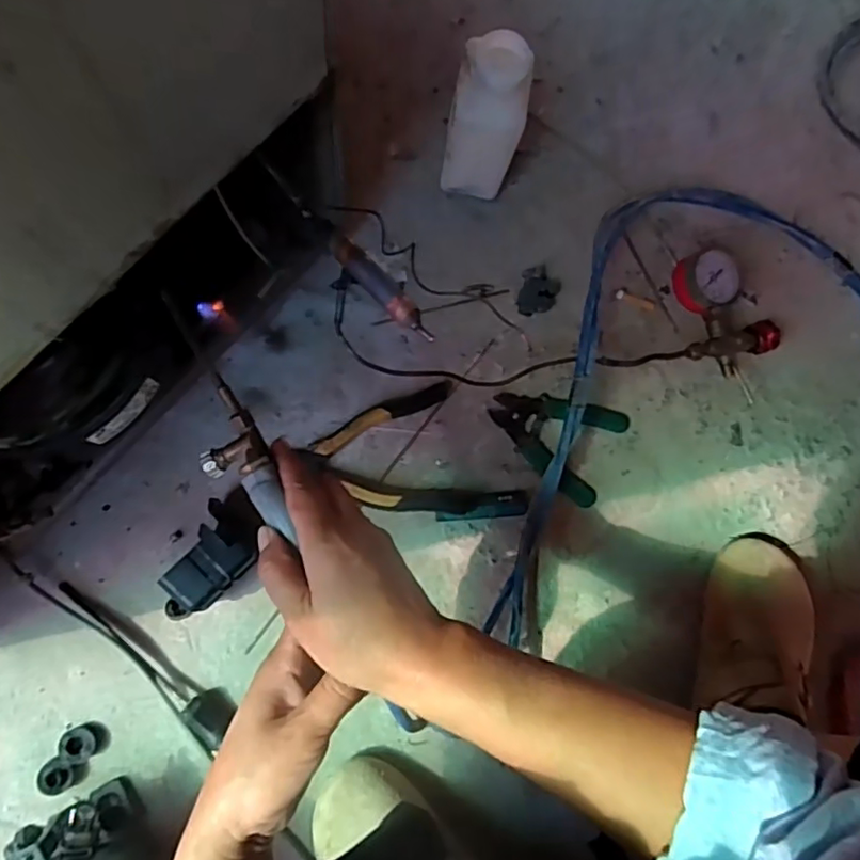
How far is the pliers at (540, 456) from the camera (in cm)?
61.3
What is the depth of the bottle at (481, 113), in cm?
56.7
